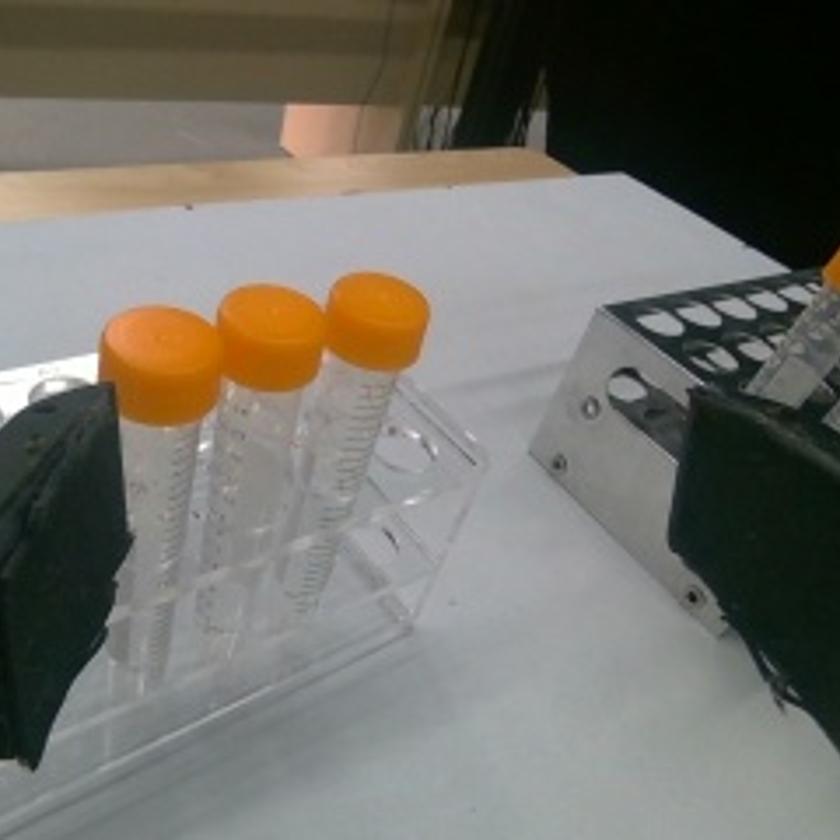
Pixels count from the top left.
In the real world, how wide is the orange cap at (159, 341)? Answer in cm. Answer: 1.9
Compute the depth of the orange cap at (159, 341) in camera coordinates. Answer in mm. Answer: 128
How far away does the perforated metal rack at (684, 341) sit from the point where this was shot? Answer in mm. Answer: 269
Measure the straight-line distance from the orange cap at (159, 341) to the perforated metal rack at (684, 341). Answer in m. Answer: 0.211
